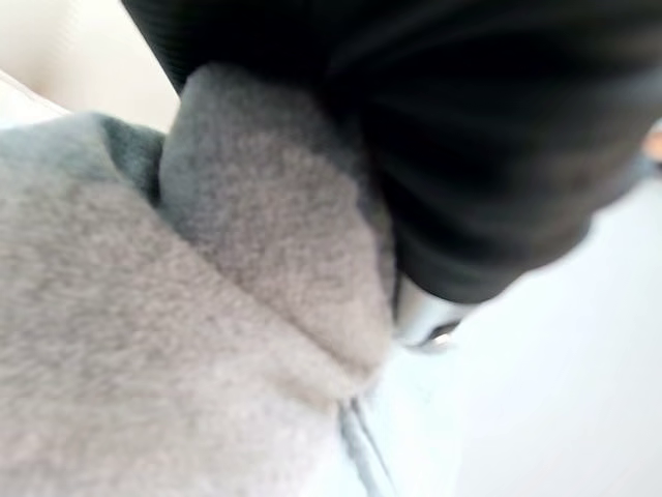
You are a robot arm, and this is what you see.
- Can you tell how far the spot at [287, 426] is from the camera? Roughly is fine.
- 8 centimetres, roughly.
- How far away does the spot at [332, 59] sit from the point where this was shot? Roughly is fine.
- It's about 6 centimetres away.
- Distance of the spot at [319, 122] from the lens? Roughly is fine.
- 7 centimetres or so.
- Measure the spot at [287, 426] to the spot at [332, 59], straight line. Roughly is fine.
- They're about 8 centimetres apart.
- From the viewpoint of this shot, is the spot at [234, 82] under 4.9 centimetres away?
- no
- From the camera, how far is the spot at [160, 30]? Roughly is fine.
- 6 centimetres or so.
- What's the length of the vector from the spot at [2, 335] to the spot at [319, 122]? Roughly is fine.
- Somewhere around 7 centimetres.
- how far the spot at [160, 30] from the spot at [112, 349]
Roughly is fine.
- Around 7 centimetres.
